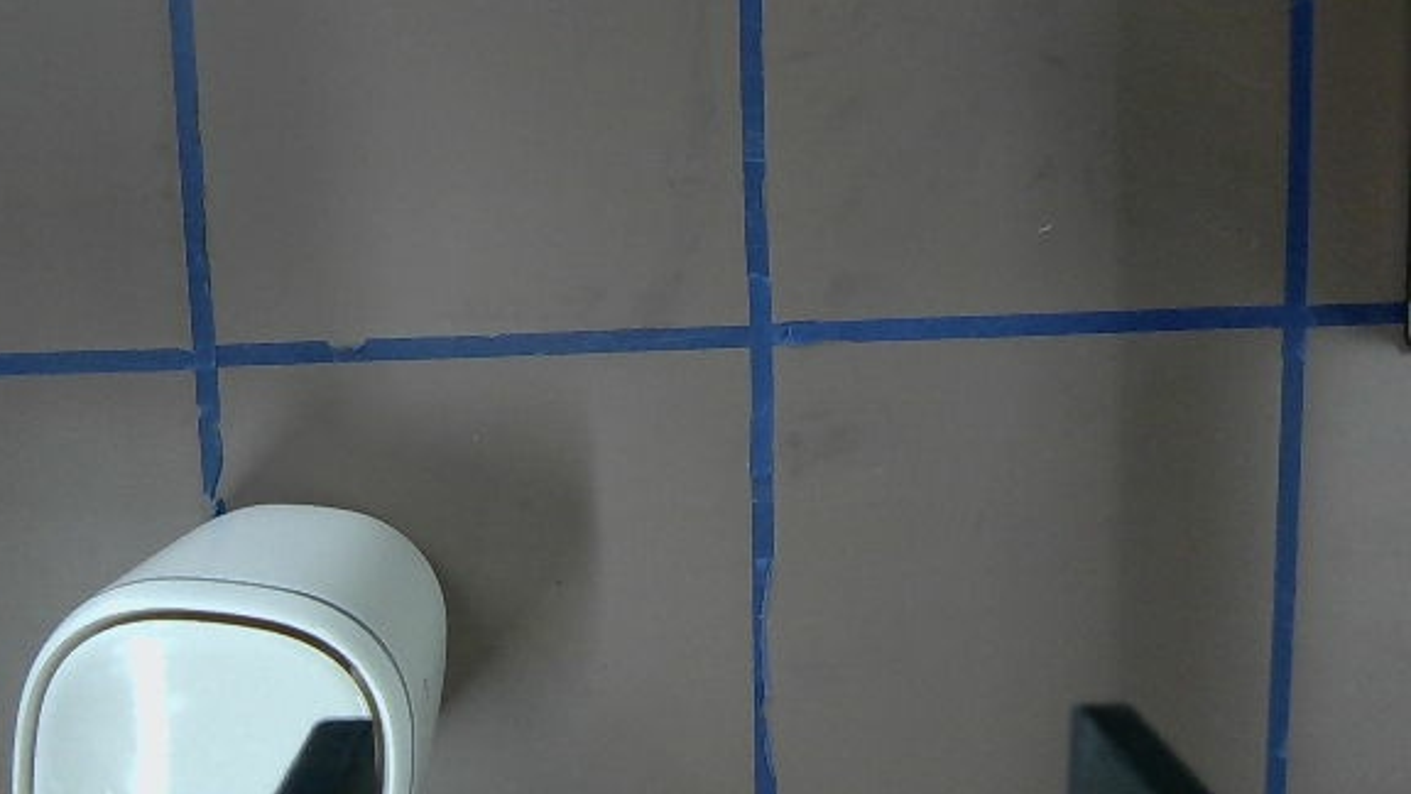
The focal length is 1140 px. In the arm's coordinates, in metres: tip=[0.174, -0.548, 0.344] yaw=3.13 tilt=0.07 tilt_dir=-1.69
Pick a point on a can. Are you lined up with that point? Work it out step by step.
Can: at (214, 721)
Spot straight below the gripper: (656, 421)
Error right in the picture ≈ -0.155 m
Error up in the picture ≈ -0.083 m
Picture right, in the arm's axes = (cos(yaw), sin(yaw)) = (cos(3.13), sin(3.13)) = (-1.000, 0.012)
Picture up, in the arm's axes = (-sin(yaw), cos(yaw)) = (-0.012, -1.000)
Move = error right * picture right + error up * picture up = -0.155 * (-1.000, 0.012) + (-0.083) * (-0.012, -1.000) = (0.156, 0.081) m
New position = tip + move = (0.174, -0.548) + (0.156, 0.081) = (0.330, -0.467) m
Distance to move = sqrt(0.156^2 + 0.081^2) = 0.176 m
Lined up (within 0.02 m)? 0.176 >= 0.02, so no
